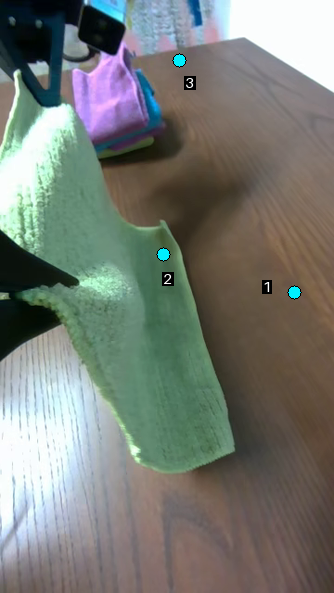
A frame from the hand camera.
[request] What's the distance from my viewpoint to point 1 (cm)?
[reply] Somewhere near 35.2 cm.
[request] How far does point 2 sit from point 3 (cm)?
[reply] ~72.2 cm
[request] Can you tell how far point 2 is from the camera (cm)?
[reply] Depth: 38.3 cm.
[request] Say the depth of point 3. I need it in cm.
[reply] 80.8 cm, roughly.
